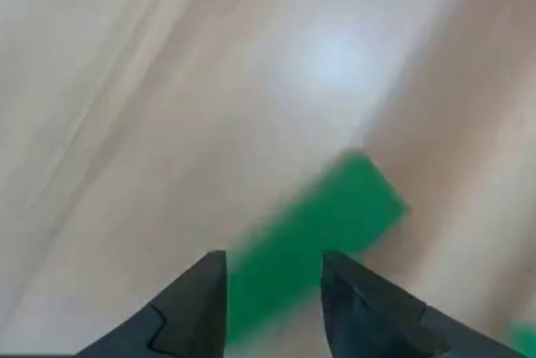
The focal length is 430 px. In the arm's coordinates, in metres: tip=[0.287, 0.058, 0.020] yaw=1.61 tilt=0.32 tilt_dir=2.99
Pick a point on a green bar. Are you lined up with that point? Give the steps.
Green bar: pixel (343, 221)
Going straight down, the gripper lands at: (264, 253)
Gap right in the image ≈ 0.026 m
Gap up in the image ≈ 0.010 m
Image right, in the arm's axes = (cos(yaw), sin(yaw)) = (cos(1.61), sin(1.61)) = (-0.039, 0.999)
Image up, in the arm's axes = (-sin(yaw), cos(yaw)) = (-0.999, -0.039)
Move = gap right · image right + gap up · image up = 0.026 · (-0.039, 0.999) + 0.010 · (-0.999, -0.039) = (-0.011, 0.026) m
New position = tip + move = (0.287, 0.058) + (-0.011, 0.026) = (0.276, 0.084) m
Length of the move = √((-0.011)² + 0.026²) = 0.028 m
Lined up (within 0.02 m)? 0.028 ≥ 0.02, so no
